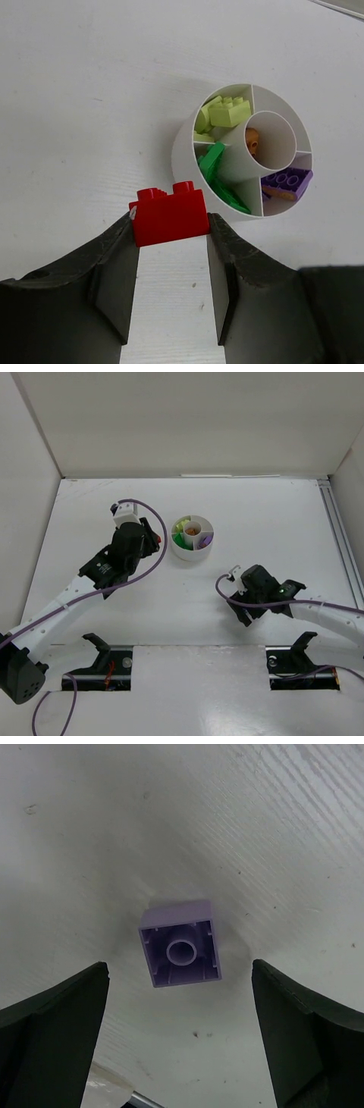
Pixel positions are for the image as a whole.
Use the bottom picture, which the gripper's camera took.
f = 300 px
Q: distance between the loose purple lego at (179, 942) and the surface at (190, 826)? Answer in a sentence.
The Euclidean distance from the loose purple lego at (179, 942) to the surface at (190, 826) measures 5.1 cm.
I'd like to know the distance between the surface at (165, 967) and the surface at (54, 1085). Answer in a sentence.
The distance from the surface at (165, 967) to the surface at (54, 1085) is 6.4 cm.
Tell me how far into the scene the loose purple lego at (179, 942) sits, measured from the camera. Answer in a sentence.
Measured from the camera, the loose purple lego at (179, 942) is 13.7 cm away.
please estimate depth for the surface at (140, 860)
Answer in a sentence.
The surface at (140, 860) appears at a camera distance of 13.5 cm.
Which object has the greater depth, the surface at (54, 1085) or the surface at (185, 889)? Answer in a sentence.
In this photo, of the surface at (54, 1085) and the surface at (185, 889), the more distant one is the surface at (185, 889).
Let me know the depth of the surface at (10, 939). Answer in a sentence.
Relative to the camera, the surface at (10, 939) sits at a depth of 15.5 cm.
What distance separates the surface at (191, 917) from the surface at (140, 860)? Answer in a sentence.
distance from the surface at (191, 917) to the surface at (140, 860) is roughly 3.5 cm
